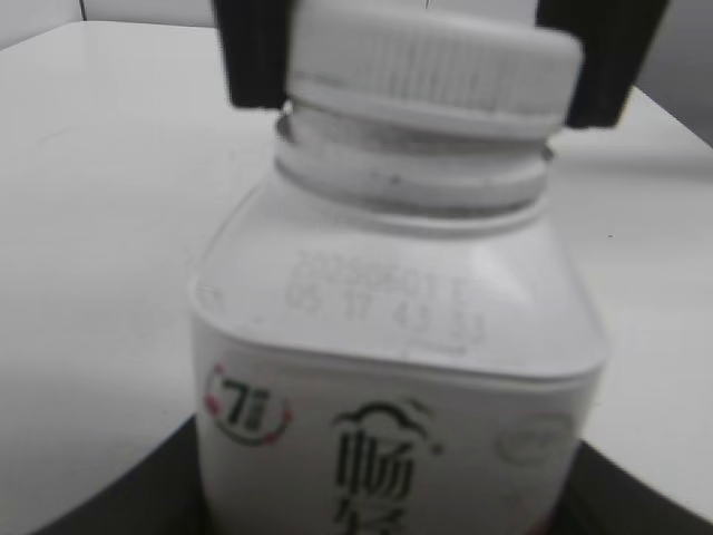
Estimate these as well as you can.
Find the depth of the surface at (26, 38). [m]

0.556 m

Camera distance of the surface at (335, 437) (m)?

0.063 m

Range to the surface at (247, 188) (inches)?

12.1 in

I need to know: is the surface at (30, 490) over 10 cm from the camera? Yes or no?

yes

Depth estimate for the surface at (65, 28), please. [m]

0.587 m

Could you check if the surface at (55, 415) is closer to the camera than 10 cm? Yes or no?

no

